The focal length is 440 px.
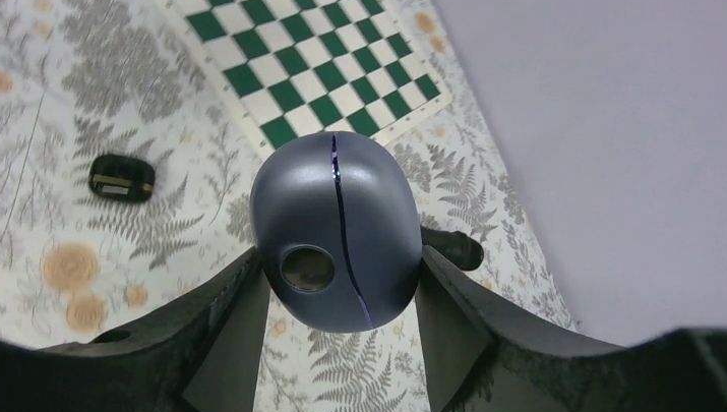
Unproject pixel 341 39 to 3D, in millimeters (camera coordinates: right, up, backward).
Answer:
(-31, 225, -591)

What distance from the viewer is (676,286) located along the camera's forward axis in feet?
1.812

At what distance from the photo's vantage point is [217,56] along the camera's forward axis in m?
0.482

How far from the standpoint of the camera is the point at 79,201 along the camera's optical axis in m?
0.370

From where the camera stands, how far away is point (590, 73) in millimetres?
568

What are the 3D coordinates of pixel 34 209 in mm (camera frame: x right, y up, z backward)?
(-274, -3, -350)

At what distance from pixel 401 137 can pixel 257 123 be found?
201mm

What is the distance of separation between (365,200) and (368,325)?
4.4cm

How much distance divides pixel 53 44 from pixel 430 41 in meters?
0.504

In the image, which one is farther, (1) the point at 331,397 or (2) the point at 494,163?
(2) the point at 494,163

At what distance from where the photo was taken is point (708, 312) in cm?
53.2

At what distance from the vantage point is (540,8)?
59.5cm

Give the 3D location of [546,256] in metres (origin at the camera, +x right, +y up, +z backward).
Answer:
(0.278, -0.078, -0.682)

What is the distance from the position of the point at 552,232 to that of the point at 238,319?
2.109 ft

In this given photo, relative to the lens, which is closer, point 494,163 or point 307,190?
point 307,190

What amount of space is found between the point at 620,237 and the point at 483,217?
0.175 metres

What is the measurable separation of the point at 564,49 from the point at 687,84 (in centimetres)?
14.9

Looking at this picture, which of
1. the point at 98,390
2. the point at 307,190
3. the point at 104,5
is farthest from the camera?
the point at 104,5

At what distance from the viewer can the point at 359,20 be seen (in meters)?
0.618

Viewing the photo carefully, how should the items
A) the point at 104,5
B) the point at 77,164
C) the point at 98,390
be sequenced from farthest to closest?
the point at 104,5 > the point at 77,164 > the point at 98,390

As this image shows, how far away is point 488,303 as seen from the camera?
0.310 feet

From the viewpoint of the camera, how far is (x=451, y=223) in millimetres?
597

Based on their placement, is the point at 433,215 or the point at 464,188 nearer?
the point at 433,215
